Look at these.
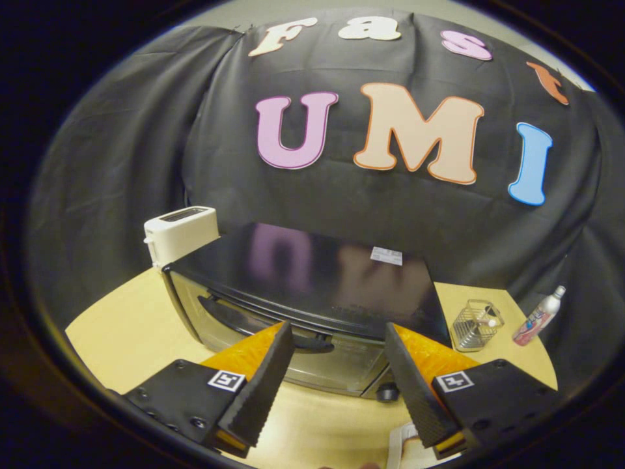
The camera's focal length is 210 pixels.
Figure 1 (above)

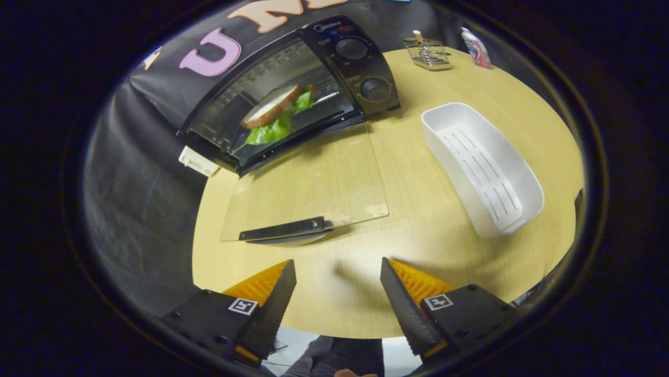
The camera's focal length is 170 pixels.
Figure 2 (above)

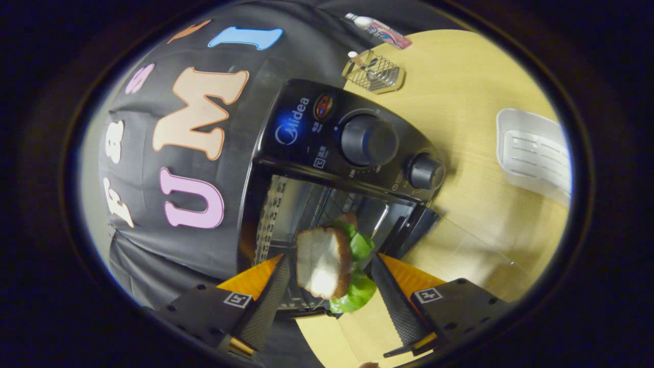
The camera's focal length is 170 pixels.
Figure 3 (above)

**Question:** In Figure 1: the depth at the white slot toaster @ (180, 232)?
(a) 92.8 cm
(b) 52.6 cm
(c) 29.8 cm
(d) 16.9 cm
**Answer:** b

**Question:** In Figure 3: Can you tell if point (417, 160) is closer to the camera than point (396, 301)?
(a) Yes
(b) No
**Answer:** b

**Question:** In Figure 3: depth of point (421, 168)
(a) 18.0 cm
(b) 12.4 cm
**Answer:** b

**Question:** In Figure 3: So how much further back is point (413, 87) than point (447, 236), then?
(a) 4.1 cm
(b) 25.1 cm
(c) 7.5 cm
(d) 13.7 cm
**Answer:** c

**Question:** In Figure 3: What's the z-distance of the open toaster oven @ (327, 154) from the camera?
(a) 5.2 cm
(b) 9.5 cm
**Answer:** b

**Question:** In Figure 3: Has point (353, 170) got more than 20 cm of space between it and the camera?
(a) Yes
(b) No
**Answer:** b

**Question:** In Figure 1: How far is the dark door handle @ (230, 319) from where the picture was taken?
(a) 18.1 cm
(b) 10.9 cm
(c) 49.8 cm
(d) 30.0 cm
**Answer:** a

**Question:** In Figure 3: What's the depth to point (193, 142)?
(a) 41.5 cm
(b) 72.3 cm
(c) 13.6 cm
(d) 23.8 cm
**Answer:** a

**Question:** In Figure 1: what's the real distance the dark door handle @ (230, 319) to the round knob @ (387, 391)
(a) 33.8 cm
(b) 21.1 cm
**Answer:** b

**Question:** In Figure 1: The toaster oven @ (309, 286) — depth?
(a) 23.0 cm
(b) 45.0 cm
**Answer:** a

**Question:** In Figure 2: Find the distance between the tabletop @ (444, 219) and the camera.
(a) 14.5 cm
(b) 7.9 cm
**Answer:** a

